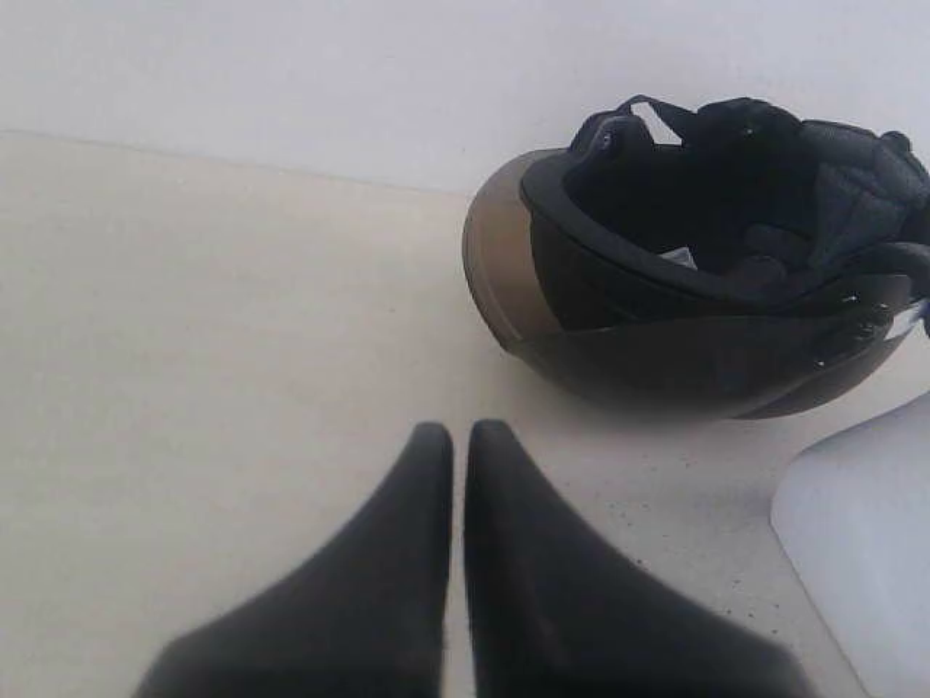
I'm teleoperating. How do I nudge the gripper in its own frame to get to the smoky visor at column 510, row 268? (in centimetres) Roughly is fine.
2 centimeters to the right, then 3 centimeters down, then 25 centimeters forward
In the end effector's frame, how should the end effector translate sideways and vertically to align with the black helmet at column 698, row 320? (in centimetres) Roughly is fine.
10 centimeters to the right, then 4 centimeters down
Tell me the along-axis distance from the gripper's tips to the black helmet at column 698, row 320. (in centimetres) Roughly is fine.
18 centimeters
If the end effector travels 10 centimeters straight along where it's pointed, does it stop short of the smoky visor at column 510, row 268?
yes
